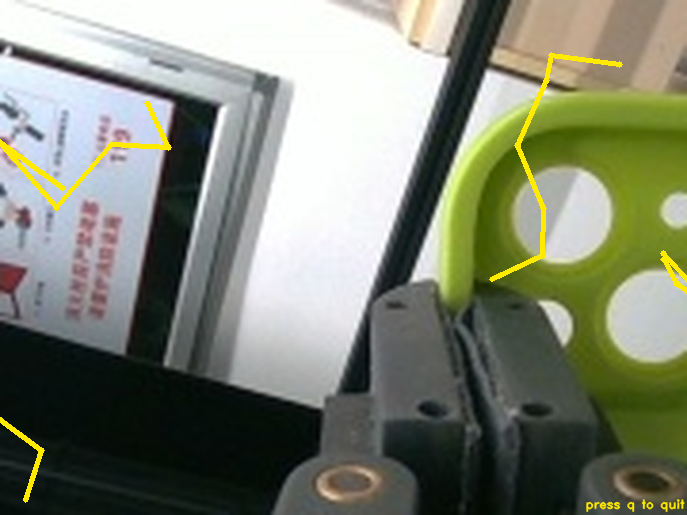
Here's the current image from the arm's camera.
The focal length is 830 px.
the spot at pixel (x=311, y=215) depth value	4.5 feet.
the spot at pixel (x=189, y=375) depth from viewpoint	4.1 feet.
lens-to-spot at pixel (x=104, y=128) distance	4.3 feet.
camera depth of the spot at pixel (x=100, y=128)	4.3 feet.
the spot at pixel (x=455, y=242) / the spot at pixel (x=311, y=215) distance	4.2 feet.
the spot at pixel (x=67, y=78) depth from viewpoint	4.2 feet.
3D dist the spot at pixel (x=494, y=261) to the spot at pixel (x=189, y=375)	3.9 feet.
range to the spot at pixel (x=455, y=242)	0.3 feet.
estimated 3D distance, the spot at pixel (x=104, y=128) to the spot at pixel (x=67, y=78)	0.3 feet.
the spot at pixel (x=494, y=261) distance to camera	0.3 feet.
